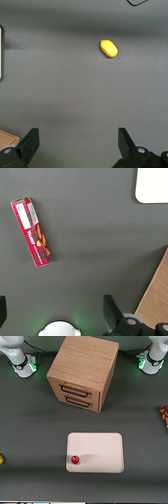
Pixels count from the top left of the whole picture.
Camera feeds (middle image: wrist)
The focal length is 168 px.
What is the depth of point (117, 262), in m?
0.644
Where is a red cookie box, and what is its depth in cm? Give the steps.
Position in the image: (31, 231)
Edge pixels: (19, 199), (46, 264)
Span in the image = √((46 − 19)² + (264 − 199)²) = 70 px
Physical span ≈ 20.9 cm
Distance from the camera = focal length × physical span / span in the image = 168 × 20.9 / 70 = 50.2 cm
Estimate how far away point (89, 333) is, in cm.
76.0
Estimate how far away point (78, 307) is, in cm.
71.3
